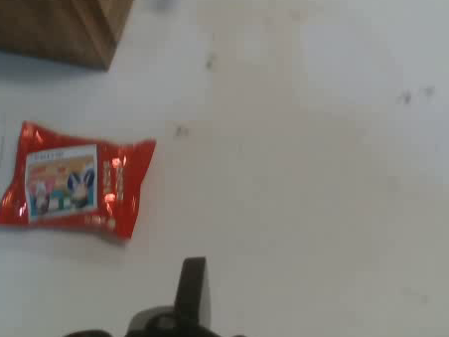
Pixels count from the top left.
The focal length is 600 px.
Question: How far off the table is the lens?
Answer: 0.471 m

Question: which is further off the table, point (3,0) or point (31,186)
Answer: point (3,0)

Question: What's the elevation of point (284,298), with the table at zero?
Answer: 0.000 m

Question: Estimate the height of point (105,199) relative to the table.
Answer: 0.016 m

